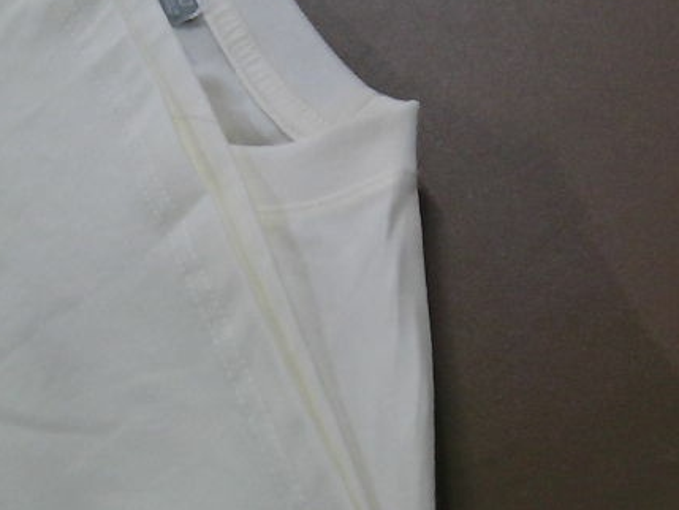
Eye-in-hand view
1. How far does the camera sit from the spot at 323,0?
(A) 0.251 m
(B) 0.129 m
(A)
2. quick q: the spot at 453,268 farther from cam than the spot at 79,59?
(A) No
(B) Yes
(A)
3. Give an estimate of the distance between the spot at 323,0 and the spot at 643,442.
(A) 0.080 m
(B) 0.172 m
(B)
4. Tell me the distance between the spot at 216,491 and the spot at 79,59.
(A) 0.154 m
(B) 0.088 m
(A)
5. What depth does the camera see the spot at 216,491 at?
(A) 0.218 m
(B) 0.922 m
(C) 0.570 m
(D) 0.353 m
(A)
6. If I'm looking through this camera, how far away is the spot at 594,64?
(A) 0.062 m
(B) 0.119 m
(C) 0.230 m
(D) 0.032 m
(C)
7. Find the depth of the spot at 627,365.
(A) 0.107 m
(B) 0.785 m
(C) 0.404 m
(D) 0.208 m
(D)
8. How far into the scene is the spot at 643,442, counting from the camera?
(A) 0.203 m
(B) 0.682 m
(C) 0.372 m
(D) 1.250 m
(A)
